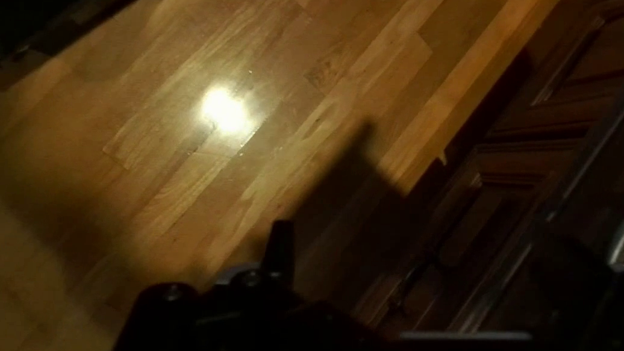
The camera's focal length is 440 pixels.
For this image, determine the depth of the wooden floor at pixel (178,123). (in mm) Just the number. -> 704
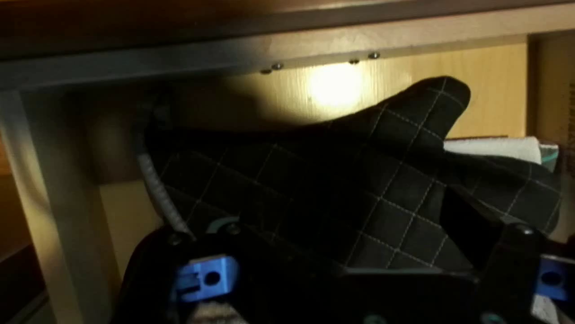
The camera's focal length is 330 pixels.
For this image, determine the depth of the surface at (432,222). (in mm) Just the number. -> 253
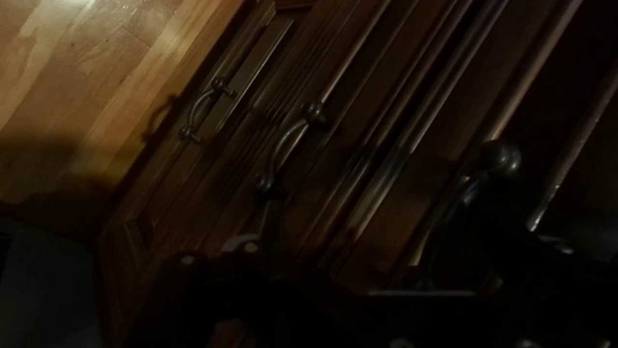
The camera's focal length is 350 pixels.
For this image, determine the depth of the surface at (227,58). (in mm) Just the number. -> 557
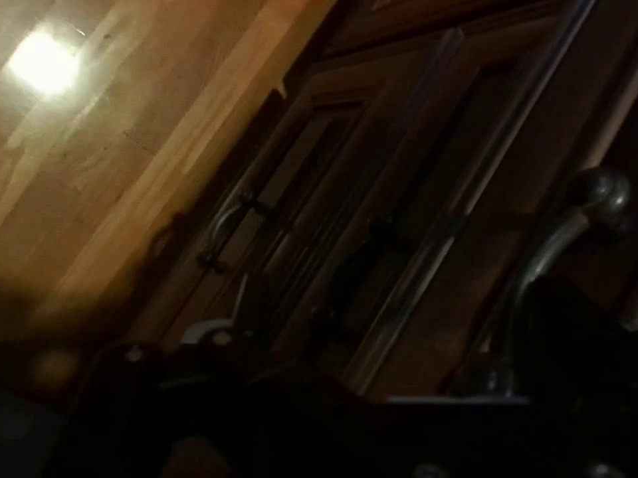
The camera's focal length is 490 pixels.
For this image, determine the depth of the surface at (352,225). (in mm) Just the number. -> 389
